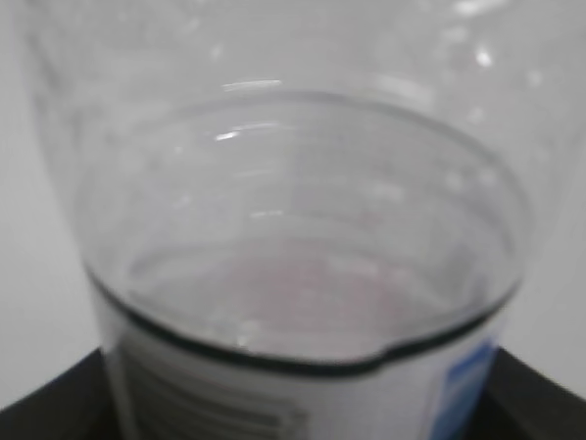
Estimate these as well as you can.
The spot at x=5, y=151 — depth, in inches? approximately 18.3 inches
What is the Euclidean distance between the spot at x=5, y=221 and the spot at x=536, y=352, in inches? approximately 18.1 inches
Hey, which is nearer the camera, the spot at x=66, y=286 or the spot at x=536, y=352? the spot at x=536, y=352
What's the spatial distance between the spot at x=14, y=280 and the spot at x=16, y=230, in inches? approximately 1.9 inches
Can you tell how far the spot at x=64, y=343 is from the camera, in inches? approximately 17.6 inches
From the camera, how far is the spot at x=5, y=221, in inches? approximately 18.2 inches
